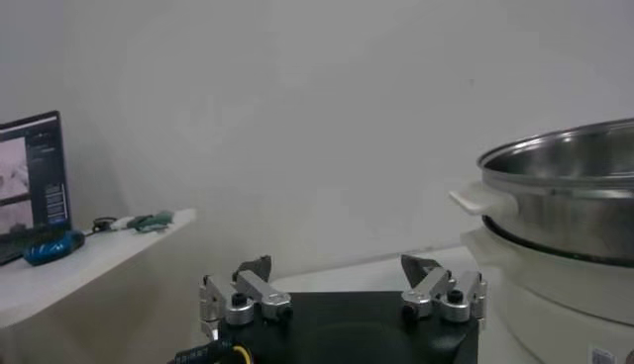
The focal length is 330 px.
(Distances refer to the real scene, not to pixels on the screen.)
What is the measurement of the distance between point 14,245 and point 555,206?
33.33 inches

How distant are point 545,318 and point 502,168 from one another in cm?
19.8

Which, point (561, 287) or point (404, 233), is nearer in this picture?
point (561, 287)

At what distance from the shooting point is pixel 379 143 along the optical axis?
0.658 metres

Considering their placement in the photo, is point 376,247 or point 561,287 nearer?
point 561,287

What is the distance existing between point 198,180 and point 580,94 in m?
0.776

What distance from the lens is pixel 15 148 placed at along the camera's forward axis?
2.095ft

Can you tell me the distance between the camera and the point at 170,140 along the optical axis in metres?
0.698

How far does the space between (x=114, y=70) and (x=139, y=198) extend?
0.909 feet

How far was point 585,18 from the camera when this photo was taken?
57.4 centimetres

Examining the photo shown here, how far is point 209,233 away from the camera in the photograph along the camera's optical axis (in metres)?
0.737

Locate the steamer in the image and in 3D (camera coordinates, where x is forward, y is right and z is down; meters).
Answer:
(570, 182), at (0.261, 0.203, -0.002)

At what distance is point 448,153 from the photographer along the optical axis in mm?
648

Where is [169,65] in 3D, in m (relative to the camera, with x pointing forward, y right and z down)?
(0.665, -0.309, -0.245)

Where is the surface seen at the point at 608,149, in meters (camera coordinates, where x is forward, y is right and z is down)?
(0.441, 0.396, -0.048)

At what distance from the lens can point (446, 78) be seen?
2.030 feet

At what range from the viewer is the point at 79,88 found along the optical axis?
69.3 centimetres

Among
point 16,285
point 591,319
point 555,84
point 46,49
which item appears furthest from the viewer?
point 46,49
